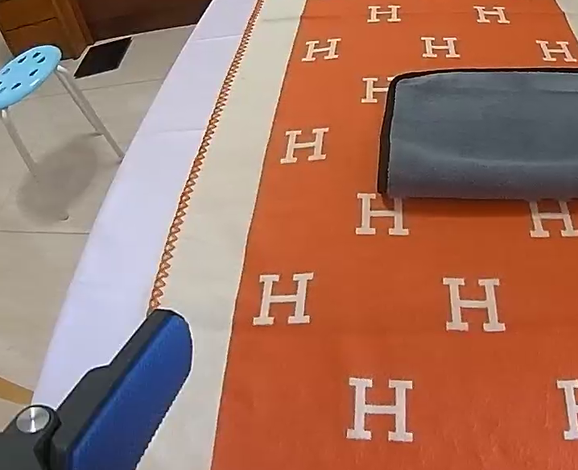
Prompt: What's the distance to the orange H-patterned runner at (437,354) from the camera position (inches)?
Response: 13.5 inches

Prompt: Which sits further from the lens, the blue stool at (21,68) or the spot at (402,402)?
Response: The blue stool at (21,68)

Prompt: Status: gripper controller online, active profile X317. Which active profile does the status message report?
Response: Profile X317

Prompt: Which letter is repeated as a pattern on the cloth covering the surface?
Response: The letter H is repeated across the cloth.

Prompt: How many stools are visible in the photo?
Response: There is one stool visible.

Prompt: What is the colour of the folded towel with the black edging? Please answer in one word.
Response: Grey

